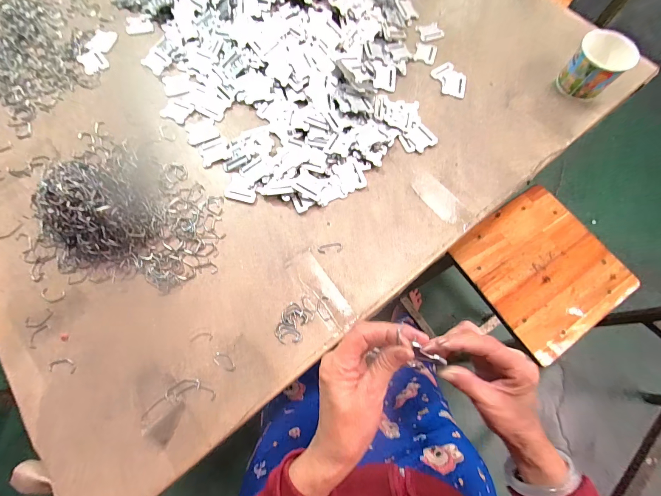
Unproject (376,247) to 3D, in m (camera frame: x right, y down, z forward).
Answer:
(0.071, 0.000, 0.463)

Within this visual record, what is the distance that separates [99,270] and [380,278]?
417 mm

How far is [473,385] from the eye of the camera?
0.256 metres

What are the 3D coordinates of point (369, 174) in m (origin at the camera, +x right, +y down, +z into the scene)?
(0.067, -0.126, 0.507)

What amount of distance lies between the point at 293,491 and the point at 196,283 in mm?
300

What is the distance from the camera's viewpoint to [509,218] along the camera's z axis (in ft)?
2.173

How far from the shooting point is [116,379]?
15.62 inches

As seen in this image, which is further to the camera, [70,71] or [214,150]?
[70,71]

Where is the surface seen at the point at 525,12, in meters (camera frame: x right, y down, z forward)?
(0.433, -0.523, 0.660)

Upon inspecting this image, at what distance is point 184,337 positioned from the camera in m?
0.412

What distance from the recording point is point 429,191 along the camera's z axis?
0.502m

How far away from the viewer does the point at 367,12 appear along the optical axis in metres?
0.591

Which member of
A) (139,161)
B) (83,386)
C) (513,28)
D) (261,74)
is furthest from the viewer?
(513,28)

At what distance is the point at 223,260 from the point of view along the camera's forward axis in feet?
1.483

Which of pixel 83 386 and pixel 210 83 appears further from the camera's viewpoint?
pixel 210 83

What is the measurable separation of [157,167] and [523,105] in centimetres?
67.4

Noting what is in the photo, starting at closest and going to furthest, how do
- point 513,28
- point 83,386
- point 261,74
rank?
point 83,386
point 261,74
point 513,28

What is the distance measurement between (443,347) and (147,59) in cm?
72.4

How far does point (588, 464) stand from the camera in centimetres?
109.1

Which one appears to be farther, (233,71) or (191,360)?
(233,71)

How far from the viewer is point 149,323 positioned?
0.419 m

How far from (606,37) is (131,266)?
87.4 centimetres

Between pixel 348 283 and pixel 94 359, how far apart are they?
0.365 meters
